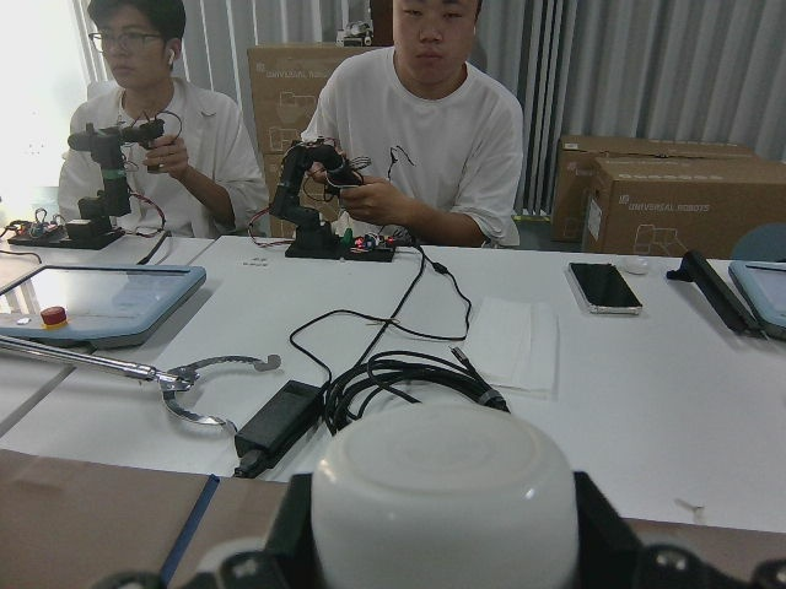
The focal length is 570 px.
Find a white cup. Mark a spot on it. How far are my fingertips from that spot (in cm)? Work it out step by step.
Where the fingertips would meet: at (437, 499), depth: about 16.0 cm
White cup: at (435, 496), depth: about 10.9 cm
Ahead = object depth - fingertip depth = 10.9 - 16.0 = -5.1 cm
Right of the fingertips: about -0.4 cm
Down from the fingertips: about -1.9 cm
Total distance = sqrt(ahead^2 + right^2 + down^2) = sqrt((-5.1)^2 + (-0.4)^2 + (-1.9)^2) = 5.5 cm
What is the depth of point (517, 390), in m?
0.69
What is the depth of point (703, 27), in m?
2.84
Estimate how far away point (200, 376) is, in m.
0.72
